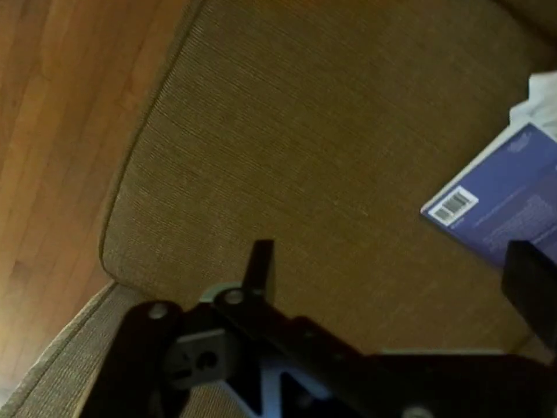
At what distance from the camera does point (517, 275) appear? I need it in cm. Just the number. 14.2
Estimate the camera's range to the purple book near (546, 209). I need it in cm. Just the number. 45.1
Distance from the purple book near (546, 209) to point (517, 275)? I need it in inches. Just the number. 14.8
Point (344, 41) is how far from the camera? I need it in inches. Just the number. 17.0
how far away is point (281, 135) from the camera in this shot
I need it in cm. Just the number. 48.3
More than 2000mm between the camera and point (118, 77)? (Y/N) N
